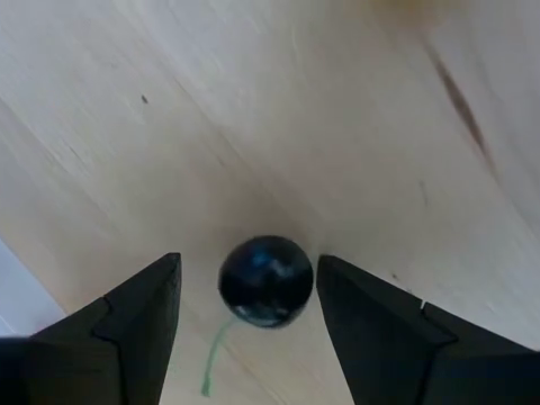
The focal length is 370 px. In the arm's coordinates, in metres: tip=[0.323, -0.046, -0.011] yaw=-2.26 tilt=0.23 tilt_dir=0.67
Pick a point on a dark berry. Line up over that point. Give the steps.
Dark berry: pixel (267, 280)
Going straight down, the gripper lands at: (254, 269)
Offset right in the image ≈ 0.005 m
Offset up in the image ≈ 0.007 m (as if seen from straight overhead; perspective puts the point's pixel below the landing spot)
Image right, in the arm's axes = (cos(yaw), sin(yaw)) = (cos(-2.26), sin(-2.26)) = (-0.636, -0.772)
Image up, in the arm's axes = (-sin(yaw), cos(yaw)) = (0.772, -0.636)
Move = offset right * image right + offset up * image up = 0.005 * (-0.636, -0.772) + 0.007 * (0.772, -0.636) = (0.002, -0.008) m
Target = tip + move = (0.323, -0.046) + (0.002, -0.008) = (0.325, -0.054) m
Length of the move = sqrt(0.002^2 + (-0.008)^2) = 0.008 m
Lined up before moving (within 0.02 m)? 0.008 < 0.02, so yes
